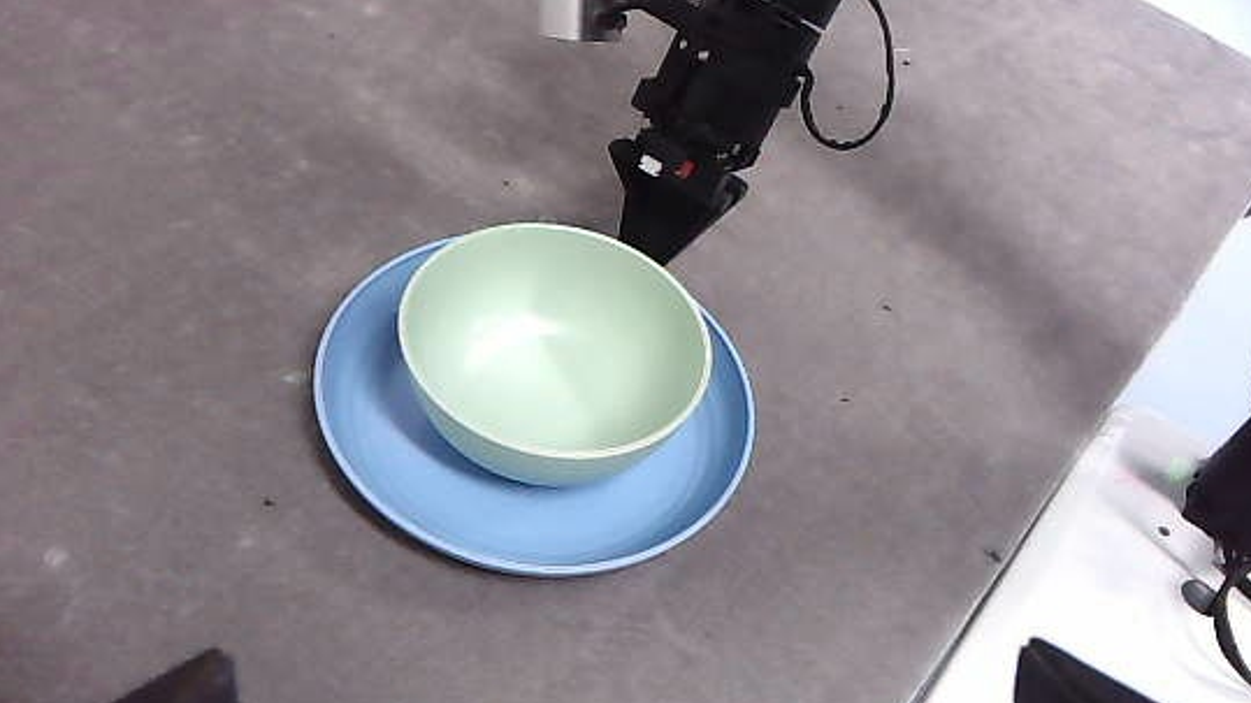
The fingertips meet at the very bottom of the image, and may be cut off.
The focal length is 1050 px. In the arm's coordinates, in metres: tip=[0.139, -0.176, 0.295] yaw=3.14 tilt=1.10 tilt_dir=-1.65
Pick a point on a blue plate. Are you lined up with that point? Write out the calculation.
Blue plate: pixel (490, 523)
Where the gripper would land if lowered vertically: below the image
Offset right in the image ≈ -0.021 m
Offset up in the image ≈ 0.210 m
Image right, in the arm's axes = (cos(yaw), sin(yaw)) = (cos(3.14), sin(3.14)) = (-1.000, 0.002)
Image up, in the arm's axes = (-sin(yaw), cos(yaw)) = (-0.002, -1.000)
Move = offset right × image right + offset up × image up = -0.021 × (-1.000, 0.002) + 0.210 × (-0.002, -1.000) = (0.021, -0.210) m
New position = tip + move = (0.139, -0.176) + (0.021, -0.210) = (0.160, -0.386) m
Length of the move = √(0.021² + (-0.210)²) = 0.211 m
Lined up (within 0.02 m)? 0.211 ≥ 0.02, so no
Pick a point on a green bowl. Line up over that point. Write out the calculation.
Green bowl: pixel (558, 351)
Where the gripper would land if lowered vertically: below the image
Offset right in the image ≈ 0.002 m
Offset up in the image ≈ 0.314 m
Image right, in the arm's axes = (cos(yaw), sin(yaw)) = (cos(3.14), sin(3.14)) = (-1.000, 0.002)
Image up, in the arm's axes = (-sin(yaw), cos(yaw)) = (-0.002, -1.000)
Move = offset right × image right + offset up × image up = 0.002 × (-1.000, 0.002) + 0.314 × (-0.002, -1.000) = (-0.003, -0.314) m
New position = tip + move = (0.139, -0.176) + (-0.003, -0.314) = (0.136, -0.490) m
Length of the move = √((-0.003)² + (-0.314)²) = 0.314 m
Lined up before moving (within 0.02 m)? 0.314 ≥ 0.02, so no
